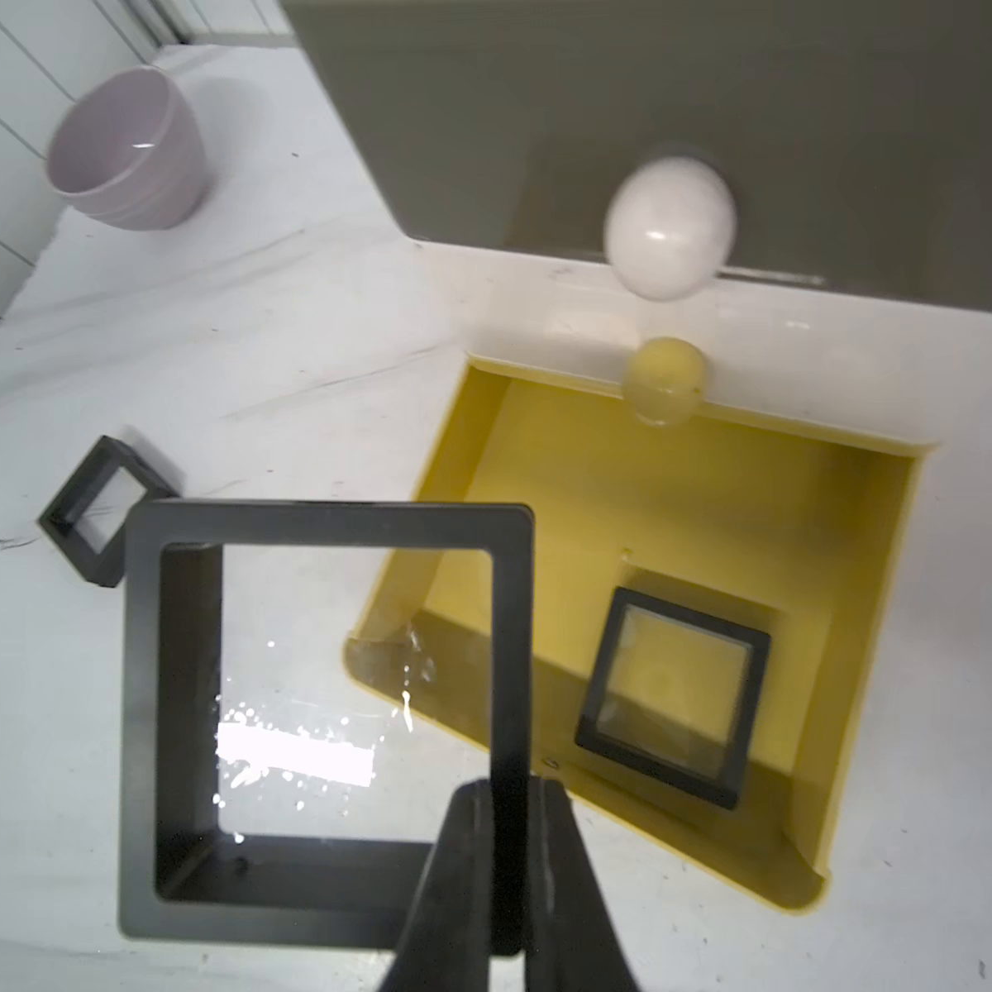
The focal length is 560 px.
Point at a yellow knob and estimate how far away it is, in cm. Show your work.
Pixel: (665, 377)
Endpoints: (625, 373), (703, 390)
Apparent size = √((703 - 625)² + (390 - 373)²) = 80 px
Actual size ≈ 2.7 cm
Distance from the camera = focal length × actual size / apparent size = 560 × 2.7 / 80 = 18.9 cm
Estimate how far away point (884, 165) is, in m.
0.116
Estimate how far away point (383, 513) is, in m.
0.092
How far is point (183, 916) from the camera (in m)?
0.093
